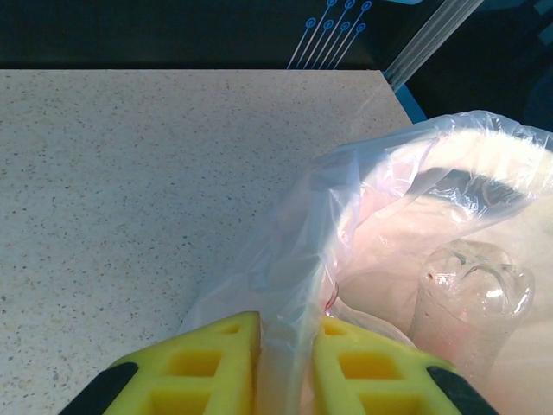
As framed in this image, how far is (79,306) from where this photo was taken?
315 mm

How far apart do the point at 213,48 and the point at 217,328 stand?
49.4cm

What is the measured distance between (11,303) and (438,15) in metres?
0.76

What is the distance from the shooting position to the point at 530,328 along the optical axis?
0.20 m

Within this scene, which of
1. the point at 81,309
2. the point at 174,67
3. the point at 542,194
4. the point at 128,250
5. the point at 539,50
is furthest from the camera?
the point at 539,50

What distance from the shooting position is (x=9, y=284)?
0.30 m

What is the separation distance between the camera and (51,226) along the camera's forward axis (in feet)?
1.10

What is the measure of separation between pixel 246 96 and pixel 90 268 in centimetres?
32.9

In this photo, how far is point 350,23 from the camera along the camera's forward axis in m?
0.56

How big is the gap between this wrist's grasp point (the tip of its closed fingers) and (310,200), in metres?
0.04

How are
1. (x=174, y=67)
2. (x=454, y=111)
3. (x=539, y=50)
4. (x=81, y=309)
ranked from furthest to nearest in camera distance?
(x=454, y=111) → (x=539, y=50) → (x=174, y=67) → (x=81, y=309)

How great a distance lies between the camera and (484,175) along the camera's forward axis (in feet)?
0.52

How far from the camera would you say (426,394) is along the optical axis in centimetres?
5.4

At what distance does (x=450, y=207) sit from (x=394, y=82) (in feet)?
2.04

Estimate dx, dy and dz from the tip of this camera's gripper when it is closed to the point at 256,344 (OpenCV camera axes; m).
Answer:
(-0.006, -0.003, -0.016)

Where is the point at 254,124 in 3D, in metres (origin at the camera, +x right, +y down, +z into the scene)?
(-0.033, -0.123, 0.501)

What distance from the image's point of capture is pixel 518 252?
0.20 metres

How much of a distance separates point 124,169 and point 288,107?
27.6cm

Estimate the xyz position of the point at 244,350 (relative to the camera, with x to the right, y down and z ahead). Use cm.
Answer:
(-0.6, 2.9, 6.8)

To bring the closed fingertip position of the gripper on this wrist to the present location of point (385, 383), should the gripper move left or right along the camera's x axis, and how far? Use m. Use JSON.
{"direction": "right", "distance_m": 0.017}

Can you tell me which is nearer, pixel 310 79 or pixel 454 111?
pixel 310 79

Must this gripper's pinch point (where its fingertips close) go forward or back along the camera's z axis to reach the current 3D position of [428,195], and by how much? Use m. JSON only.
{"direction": "forward", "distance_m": 0.082}

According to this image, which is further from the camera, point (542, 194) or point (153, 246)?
point (153, 246)

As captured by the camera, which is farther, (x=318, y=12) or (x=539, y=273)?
(x=318, y=12)

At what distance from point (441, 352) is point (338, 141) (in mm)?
394

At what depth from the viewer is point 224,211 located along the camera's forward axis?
41.8cm

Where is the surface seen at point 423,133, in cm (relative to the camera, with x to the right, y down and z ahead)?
(5.6, -2.8, 12.7)
